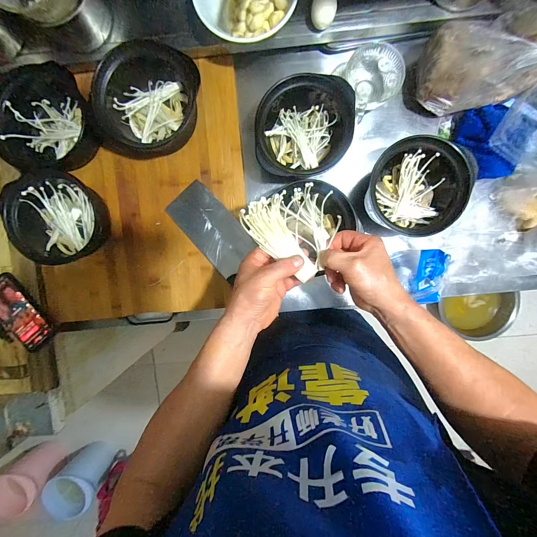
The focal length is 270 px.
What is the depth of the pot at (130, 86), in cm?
48.9
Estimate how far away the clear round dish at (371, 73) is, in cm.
50.5
